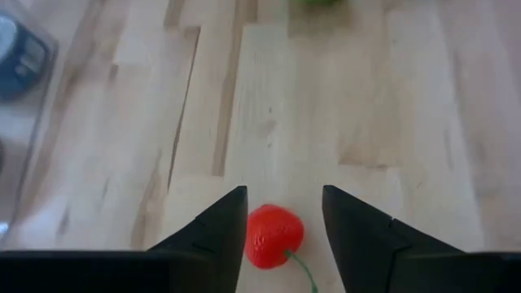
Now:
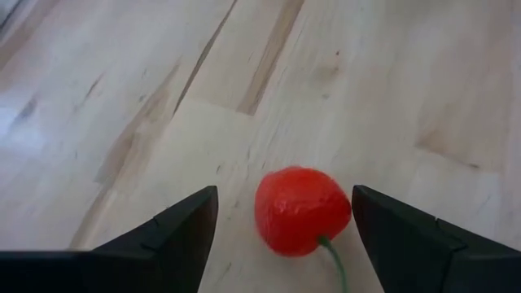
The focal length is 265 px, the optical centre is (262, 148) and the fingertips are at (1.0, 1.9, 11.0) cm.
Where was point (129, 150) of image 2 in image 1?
[145, 226]
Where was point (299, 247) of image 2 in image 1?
[275, 261]
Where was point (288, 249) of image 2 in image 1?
[268, 264]
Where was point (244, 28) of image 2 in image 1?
[199, 110]
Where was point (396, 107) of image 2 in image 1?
[320, 137]
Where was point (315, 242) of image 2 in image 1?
[285, 256]
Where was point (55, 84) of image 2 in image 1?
[78, 194]
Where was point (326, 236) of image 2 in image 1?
[291, 250]
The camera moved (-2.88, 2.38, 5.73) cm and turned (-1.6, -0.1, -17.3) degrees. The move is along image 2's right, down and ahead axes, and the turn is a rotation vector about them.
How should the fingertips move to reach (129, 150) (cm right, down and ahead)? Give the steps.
Same point in image 1: (145, 226)
Lens distortion: small
Corrected for the turn = (145, 226) rotated by (1.6, 0.1, 17.3) degrees = (130, 180)
Parallax in y = 180 − 150 = 30 px
Pixels from centre = 180 − 148 = 32 px
Depth = (focal length × move down − pixels from centre × move ahead) / parallax = (265 × 2.38 − 32 × 5.73) / 30 = (630.7 − 183.36) / 30 = 447.34 / 30 = 14.9 cm
Right of the camera = (x − centre x) × depth / focal length = (129 − 262) × 14.9 / 265 = -7.5 cm
Down from the camera = (y − centre y) × depth / focal length = (150 − 148) × 14.9 / 265 = 0.1 cm
From the fingertips = (right, down, depth) − fingertips = (-7.5, 0.1, 14.9) − (1.0, 1.9, 11.0) = (-8.5, -1.8, 3.9) cm
Is that point where the fingertips would close? no
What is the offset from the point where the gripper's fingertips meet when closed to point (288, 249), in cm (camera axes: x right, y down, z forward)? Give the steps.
Same point in image 1: (268, 264)
Lens distortion: small
Corrected for the turn = (268, 264) rotated by (1.6, 0.1, 17.3) degrees = (235, 252)
Parallax in x = 235 − 288 = -53 px
Pixels from centre = 235 − 262 = -27 px
Depth = (focal length × move right − pixels from centre × move ahead) / parallax = (265 × (-2.88) − (-27) × 5.73) / (-53) = (-763.2 − (-154.71)) / (-53) = -608.49 / (-53) = 11.5 cm
Right of the camera = (x − centre x) × depth / focal length = (288 − 262) × 11.5 / 265 = 1.1 cm
Down from the camera = (y − centre y) × depth / focal length = (249 − 148) × 11.5 / 265 = 4.4 cm
From the fingertips = (right, down, depth) − fingertips = (1.1, 4.4, 11.5) − (1.0, 1.9, 11.0) = (0.1, 2.5, 0.5) cm
Is that point where the fingertips would close? no
